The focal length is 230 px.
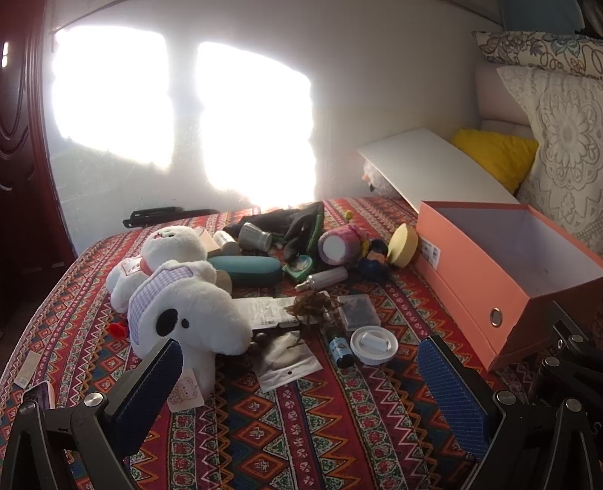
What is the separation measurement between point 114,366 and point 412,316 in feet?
1.58

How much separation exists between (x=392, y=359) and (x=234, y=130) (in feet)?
2.72

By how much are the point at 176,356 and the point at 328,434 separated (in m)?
0.20

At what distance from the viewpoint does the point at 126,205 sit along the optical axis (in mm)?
794

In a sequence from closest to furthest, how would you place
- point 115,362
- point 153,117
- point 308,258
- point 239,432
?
point 239,432
point 115,362
point 308,258
point 153,117

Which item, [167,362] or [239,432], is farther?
[239,432]

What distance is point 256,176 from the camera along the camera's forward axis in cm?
88.1

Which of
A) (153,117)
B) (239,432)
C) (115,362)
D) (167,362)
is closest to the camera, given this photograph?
(167,362)

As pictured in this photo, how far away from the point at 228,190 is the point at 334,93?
0.54 m

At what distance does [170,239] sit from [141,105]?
622mm

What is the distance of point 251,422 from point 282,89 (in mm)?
918

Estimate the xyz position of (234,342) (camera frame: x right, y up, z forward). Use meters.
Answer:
(-0.073, -0.104, 0.257)

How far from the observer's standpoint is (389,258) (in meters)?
0.46

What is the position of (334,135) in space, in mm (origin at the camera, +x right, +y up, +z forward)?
(128, 431, 862)

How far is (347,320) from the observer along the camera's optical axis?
0.33 metres

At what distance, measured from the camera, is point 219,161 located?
0.82m

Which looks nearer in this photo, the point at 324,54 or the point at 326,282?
the point at 326,282

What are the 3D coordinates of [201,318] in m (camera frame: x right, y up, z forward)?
(-0.112, -0.079, 0.257)

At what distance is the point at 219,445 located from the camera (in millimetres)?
194

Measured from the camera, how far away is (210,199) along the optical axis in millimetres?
878

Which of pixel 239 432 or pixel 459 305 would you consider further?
pixel 459 305

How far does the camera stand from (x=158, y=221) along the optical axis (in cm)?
81.0

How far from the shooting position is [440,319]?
0.33 m
